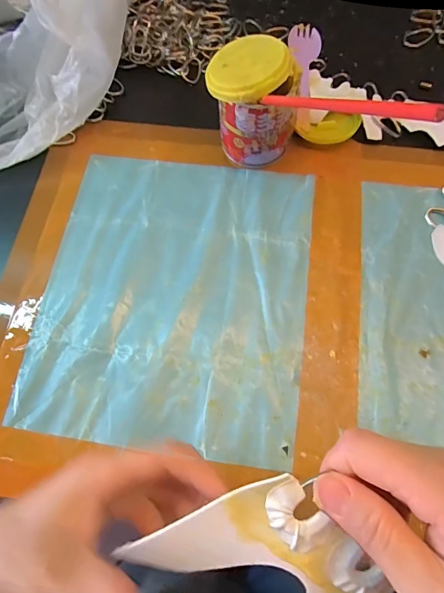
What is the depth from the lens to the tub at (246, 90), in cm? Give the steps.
Opposite edges: (252, 34), (252, 167)
Actual span across the view ≈ 11.1 cm
Span in pixels = 167 − 34 = 133 px
Focal length ≈ 390 px
Distance from the camera = focal length × actual span / span in pixels = 390 × 11.1 / 133 = 32.5 cm
